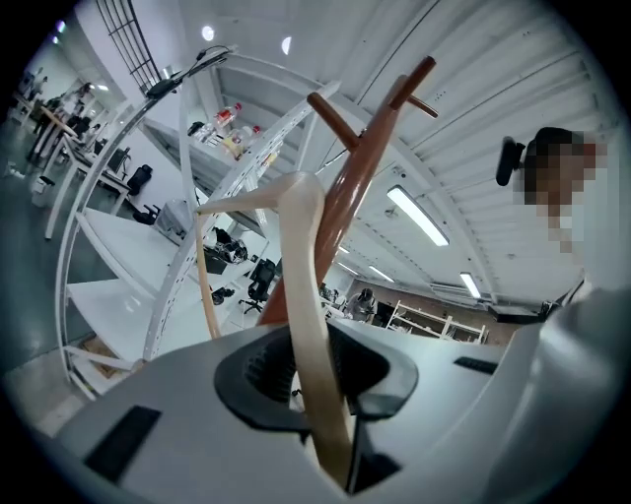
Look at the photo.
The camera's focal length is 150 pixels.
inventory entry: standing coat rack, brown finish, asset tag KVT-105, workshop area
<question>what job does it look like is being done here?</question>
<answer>it looks like a hanger is being put on or taken off a brown coat rack.</answer>
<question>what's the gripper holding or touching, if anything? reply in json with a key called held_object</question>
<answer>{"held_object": "pale wooden hanger"}</answer>
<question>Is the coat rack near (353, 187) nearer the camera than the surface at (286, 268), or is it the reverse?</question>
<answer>The surface at (286, 268)</answer>
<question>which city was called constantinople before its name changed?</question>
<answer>istanbul</answer>
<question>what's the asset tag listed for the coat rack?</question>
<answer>the asset tag is KVT-105.</answer>
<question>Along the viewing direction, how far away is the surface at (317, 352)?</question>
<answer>7.9 centimetres</answer>
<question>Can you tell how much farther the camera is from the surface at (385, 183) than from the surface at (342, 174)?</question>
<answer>180.2 centimetres</answer>
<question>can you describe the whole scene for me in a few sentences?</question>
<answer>it's a fisheye view of a big indoor workspace with a white ribbed ceiling, strip lights, desks, chairs and white shelving. in the middle there's a pale wooden hanger in front of a glossy brown post with pegs. a person with a blurred-out face is at the right edge.</answer>
